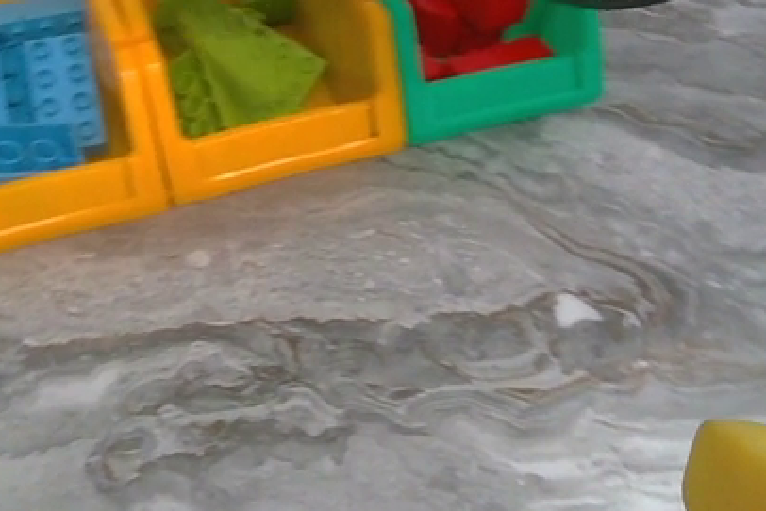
The TCP must translate sideways to align with the green bin at pixel (523, 85), by 4.3 in to the right.
Relative to the end effector, the bins at pixel (282, 151) falls on the left.
The fingertips would come level with the bins at pixel (282, 151) after a forward move of 10.1 in.
The forward offset of the green bin at pixel (523, 85) from the gripper's fingertips along the gripper's pointing direction is 12.0 in.
